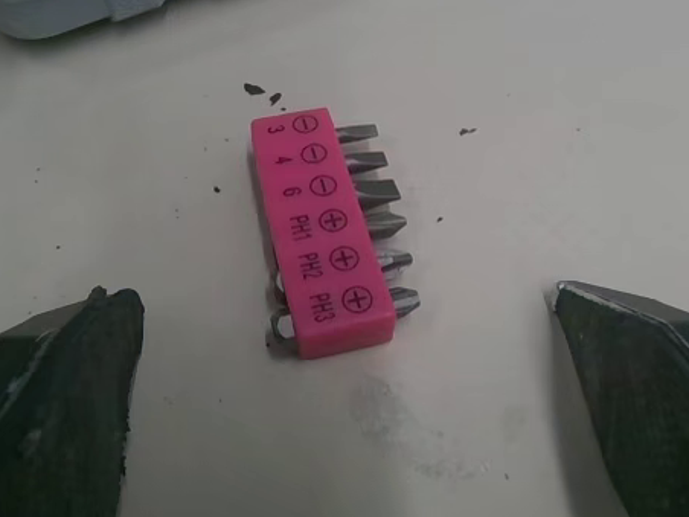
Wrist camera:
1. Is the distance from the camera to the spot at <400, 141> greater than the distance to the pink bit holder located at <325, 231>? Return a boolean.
true
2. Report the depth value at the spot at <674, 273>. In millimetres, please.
111 mm
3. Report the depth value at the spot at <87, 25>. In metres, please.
0.140 m
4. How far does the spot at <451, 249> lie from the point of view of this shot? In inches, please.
4.4 in
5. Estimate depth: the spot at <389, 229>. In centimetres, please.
10.7 cm
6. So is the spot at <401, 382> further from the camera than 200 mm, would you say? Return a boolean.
false
